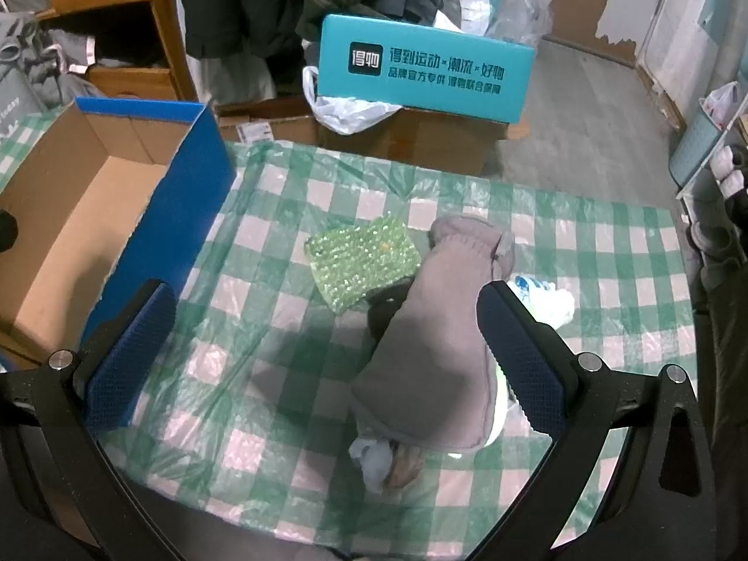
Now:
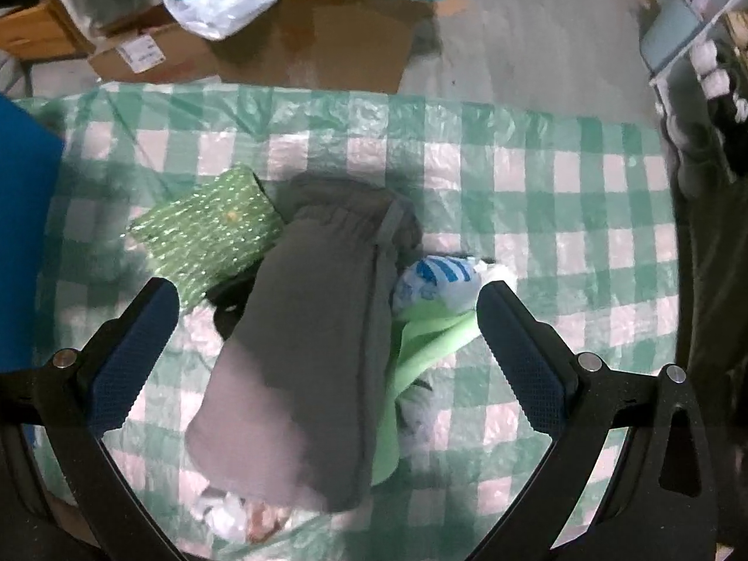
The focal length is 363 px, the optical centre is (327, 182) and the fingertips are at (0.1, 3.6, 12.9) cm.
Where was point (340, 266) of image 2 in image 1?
[473, 271]
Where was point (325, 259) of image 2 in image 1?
[464, 265]
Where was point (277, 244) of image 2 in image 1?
[425, 260]
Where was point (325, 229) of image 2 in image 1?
[464, 247]
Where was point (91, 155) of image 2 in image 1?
[266, 189]
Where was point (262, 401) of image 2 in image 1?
[423, 356]
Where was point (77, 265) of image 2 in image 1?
[242, 267]
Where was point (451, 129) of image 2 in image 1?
[529, 205]
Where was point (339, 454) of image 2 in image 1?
[476, 400]
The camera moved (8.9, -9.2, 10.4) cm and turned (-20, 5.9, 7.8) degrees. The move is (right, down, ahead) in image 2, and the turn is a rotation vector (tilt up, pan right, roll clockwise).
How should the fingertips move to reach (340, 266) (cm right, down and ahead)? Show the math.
Same point in image 1: (473, 271)
Lens distortion: small
With the camera's turn undone = (473, 271) rotated by (20, -5.9, -7.8) degrees = (431, 125)
Parallax in y = 125 - 266 = -141 px
Pixels from centre = 125 - 182 = -57 px
Depth = (focal length · move down - pixels from centre · move ahead) / parallax = (363 · (-9.2) - (-57) · 10.4) / (-141) = (-3339.6 - (-592.8)) / (-141) = -2746.8 / (-141) = 19.5 cm
Right of the camera = (x - centre x) · depth / focal length = (340 - 327) · 19.5 / 363 = 0.7 cm
Down from the camera = (y - centre y) · depth / focal length = (266 - 182) · 19.5 / 363 = 4.5 cm
Offset = (right, down, depth) - fingertips = (0.7, 4.5, 19.5) - (0.1, 3.6, 12.9) = (0.6, 0.9, 6.6) cm
Is that point where the fingertips would close? no
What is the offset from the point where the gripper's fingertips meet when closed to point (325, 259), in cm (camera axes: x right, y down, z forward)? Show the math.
Same point in image 1: (464, 265)
Lens distortion: small
With the camera's turn undone = (464, 265) rotated by (20, -5.9, -7.8) degrees = (422, 120)
Parallax in y = 120 - 259 = -139 px
Pixels from centre = 120 - 182 = -62 px
Depth = (focal length · move down - pixels from centre · move ahead) / parallax = (363 · (-9.2) - (-62) · 10.4) / (-139) = (-3339.6 - (-644.8)) / (-139) = -2694.8 / (-139) = 19.4 cm
Right of the camera = (x - centre x) · depth / focal length = (325 - 327) · 19.4 / 363 = -0.1 cm
Down from the camera = (y - centre y) · depth / focal length = (259 - 182) · 19.4 / 363 = 4.1 cm
Offset = (right, down, depth) - fingertips = (-0.1, 4.1, 19.4) - (0.1, 3.6, 12.9) = (-0.2, 0.5, 6.5) cm
Is that point where the fingertips would close? no
